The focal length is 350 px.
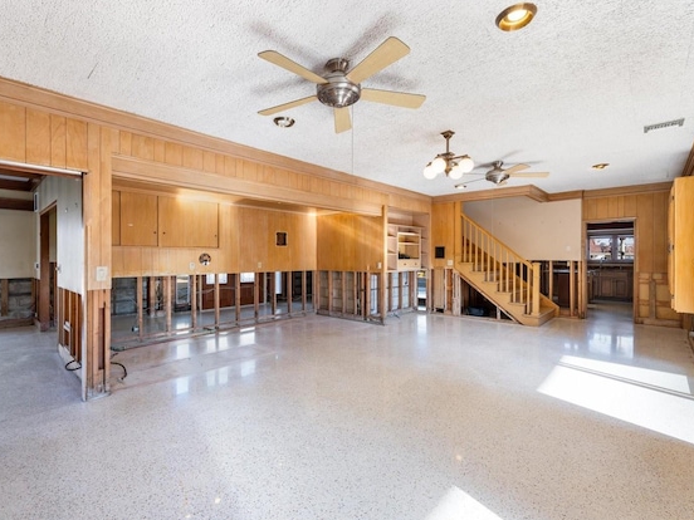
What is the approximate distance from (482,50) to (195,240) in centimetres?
528

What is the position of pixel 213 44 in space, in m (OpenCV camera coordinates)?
(-0.88, -1.41, 2.27)

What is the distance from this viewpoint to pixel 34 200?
21.2ft

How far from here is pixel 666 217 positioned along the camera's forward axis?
22.3 ft

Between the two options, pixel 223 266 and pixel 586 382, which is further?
pixel 223 266

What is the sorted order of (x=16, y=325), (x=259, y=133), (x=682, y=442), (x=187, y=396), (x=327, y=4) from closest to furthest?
(x=327, y=4), (x=682, y=442), (x=187, y=396), (x=259, y=133), (x=16, y=325)

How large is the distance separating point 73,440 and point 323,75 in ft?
10.6

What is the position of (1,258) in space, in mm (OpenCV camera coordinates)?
(-6457, -32, 6326)

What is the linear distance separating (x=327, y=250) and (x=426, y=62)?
568 centimetres

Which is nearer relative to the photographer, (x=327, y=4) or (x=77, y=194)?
(x=327, y=4)

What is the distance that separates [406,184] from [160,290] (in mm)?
6042

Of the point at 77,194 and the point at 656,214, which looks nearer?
the point at 77,194

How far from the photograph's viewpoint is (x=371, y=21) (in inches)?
81.6

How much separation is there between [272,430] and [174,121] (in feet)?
10.1

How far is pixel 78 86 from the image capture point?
277cm

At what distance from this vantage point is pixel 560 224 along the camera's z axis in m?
7.80

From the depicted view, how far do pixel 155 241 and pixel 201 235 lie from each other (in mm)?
784

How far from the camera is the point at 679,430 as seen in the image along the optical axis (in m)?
2.72

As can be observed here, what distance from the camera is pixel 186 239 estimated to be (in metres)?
5.98

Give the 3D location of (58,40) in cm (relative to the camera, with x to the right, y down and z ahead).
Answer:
(-186, -141, 220)

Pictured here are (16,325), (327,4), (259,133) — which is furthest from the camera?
(16,325)

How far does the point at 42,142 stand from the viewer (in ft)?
9.39

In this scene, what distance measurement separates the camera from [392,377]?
3829 mm
